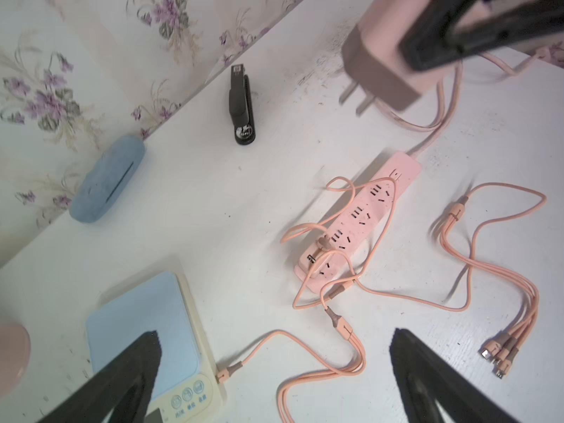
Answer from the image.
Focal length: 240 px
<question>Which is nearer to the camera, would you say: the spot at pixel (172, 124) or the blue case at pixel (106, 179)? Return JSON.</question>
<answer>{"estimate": "blue case at pixel (106, 179)"}</answer>
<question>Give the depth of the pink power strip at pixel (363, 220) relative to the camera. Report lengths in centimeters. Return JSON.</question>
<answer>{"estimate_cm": 32.3}</answer>
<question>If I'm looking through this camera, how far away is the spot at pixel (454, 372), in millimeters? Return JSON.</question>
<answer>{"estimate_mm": 72}</answer>
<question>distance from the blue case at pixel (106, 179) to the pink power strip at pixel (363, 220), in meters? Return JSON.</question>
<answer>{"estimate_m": 0.404}</answer>
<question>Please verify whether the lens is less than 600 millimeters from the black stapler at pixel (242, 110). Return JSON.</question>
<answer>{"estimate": true}</answer>
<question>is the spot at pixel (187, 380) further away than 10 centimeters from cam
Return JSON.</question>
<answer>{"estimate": true}</answer>
